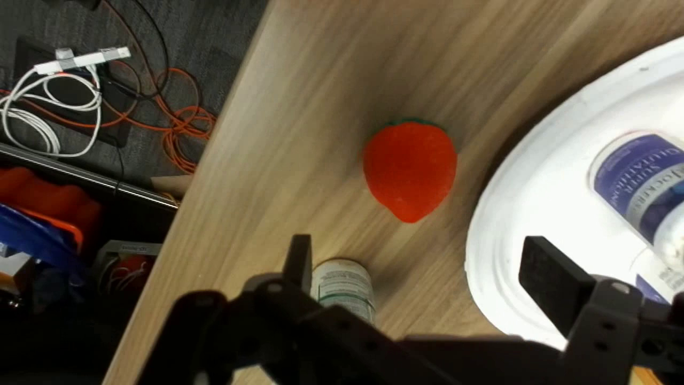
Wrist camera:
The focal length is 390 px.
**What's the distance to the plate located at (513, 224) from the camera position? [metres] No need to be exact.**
Around 0.24 metres

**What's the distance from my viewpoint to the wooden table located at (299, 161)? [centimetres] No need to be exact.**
Around 21 centimetres

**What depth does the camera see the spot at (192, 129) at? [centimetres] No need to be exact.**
Around 132 centimetres

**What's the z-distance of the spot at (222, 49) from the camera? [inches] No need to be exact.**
Around 47 inches

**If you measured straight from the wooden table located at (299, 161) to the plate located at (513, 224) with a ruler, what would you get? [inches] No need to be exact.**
Around 5 inches

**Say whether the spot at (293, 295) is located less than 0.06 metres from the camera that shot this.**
Nope

